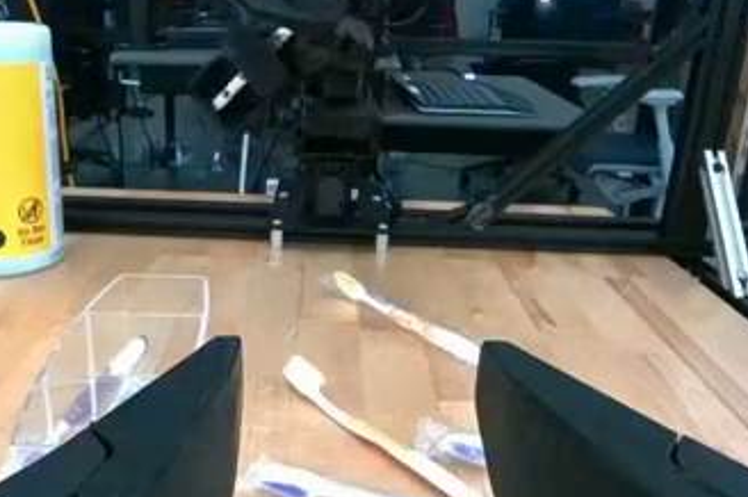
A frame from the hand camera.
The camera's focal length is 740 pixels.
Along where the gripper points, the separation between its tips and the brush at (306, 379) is 34.1cm.
